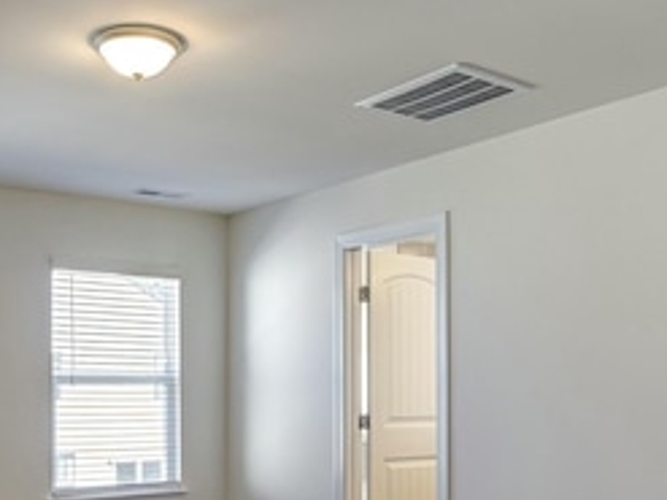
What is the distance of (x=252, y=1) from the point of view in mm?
2940

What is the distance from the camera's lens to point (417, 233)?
4909mm

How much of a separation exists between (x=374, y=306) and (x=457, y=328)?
2.91ft

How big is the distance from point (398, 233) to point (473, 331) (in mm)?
747

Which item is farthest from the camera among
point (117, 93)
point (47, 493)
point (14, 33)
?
point (47, 493)

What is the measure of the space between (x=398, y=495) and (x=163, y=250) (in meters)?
2.16

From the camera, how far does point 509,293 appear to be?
4.40 meters

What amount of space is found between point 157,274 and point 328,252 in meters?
1.20

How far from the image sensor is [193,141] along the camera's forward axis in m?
4.49

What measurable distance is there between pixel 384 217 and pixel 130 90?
1.80 m

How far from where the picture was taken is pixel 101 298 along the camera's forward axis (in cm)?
568

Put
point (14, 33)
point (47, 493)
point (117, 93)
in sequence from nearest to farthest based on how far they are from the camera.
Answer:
point (14, 33) < point (117, 93) < point (47, 493)

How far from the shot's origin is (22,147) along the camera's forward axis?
452cm

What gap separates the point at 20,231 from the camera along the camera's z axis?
5.39 metres

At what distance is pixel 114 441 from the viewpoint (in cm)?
560

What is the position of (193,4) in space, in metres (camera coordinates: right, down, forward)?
(-0.44, -0.74, 2.94)

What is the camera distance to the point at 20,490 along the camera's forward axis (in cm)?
516

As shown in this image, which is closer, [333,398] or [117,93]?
[117,93]

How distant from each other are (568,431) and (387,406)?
5.01 feet

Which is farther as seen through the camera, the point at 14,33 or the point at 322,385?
the point at 322,385

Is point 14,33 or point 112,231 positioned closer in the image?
point 14,33

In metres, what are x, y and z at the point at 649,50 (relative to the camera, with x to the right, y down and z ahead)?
(1.09, -0.68, 3.46)

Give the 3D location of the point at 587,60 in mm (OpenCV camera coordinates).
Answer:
(901, -662, 3553)
